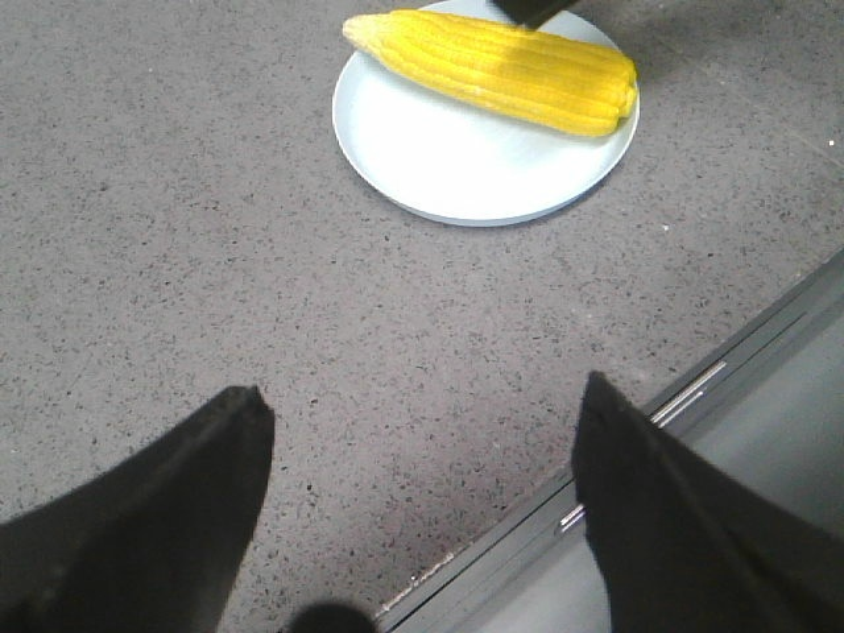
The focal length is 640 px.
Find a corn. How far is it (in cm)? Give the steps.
Position in the image: (563, 85)
Edge pixels: (343, 32), (634, 101)
Size in pixels = sqrt((634 - 343)^2 + (101 - 32)^2) = 299 px
Real size ≈ 18.5 cm
Depth = focal length * real size / size in pixels = 640 * 18.5 / 299 = 39.6 cm
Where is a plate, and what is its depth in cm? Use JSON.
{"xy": [452, 161], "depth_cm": 39.1}
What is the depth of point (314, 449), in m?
0.313
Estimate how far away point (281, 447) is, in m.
0.315
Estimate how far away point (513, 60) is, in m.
0.371
